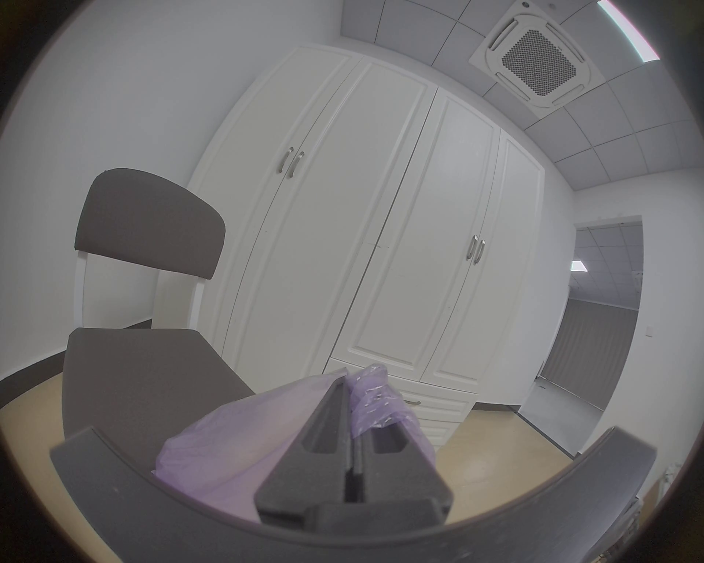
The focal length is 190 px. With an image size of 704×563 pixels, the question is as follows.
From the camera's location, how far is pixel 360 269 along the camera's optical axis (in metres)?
0.660

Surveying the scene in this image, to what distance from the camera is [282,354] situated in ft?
2.169

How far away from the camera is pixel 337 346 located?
2.223 ft

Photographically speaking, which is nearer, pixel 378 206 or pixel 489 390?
pixel 378 206

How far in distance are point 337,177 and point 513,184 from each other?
0.856m

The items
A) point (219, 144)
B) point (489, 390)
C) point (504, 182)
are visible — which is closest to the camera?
point (219, 144)

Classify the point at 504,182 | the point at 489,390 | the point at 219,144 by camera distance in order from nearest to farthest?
the point at 219,144, the point at 504,182, the point at 489,390

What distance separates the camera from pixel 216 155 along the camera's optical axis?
0.566m

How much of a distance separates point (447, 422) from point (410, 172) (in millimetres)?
1166

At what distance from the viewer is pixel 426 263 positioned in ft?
2.239

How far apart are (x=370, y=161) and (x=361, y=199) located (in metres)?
0.156

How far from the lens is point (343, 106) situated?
0.595 meters

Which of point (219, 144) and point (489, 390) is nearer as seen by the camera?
point (219, 144)

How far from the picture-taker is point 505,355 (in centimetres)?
140.5

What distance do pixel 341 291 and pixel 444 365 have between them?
21.73 inches

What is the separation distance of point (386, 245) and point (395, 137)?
1.460 feet

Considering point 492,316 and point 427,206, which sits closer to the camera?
point 427,206

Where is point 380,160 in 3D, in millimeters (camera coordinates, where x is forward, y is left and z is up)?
(630, -106, 455)

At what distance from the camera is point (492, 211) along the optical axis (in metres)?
0.692

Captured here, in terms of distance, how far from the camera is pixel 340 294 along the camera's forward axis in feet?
2.169

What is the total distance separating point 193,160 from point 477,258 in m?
1.255

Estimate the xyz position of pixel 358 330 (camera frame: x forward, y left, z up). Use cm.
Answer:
(68.0, -2.4, -17.6)

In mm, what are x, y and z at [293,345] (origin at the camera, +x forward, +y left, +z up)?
(662, 215, -231)
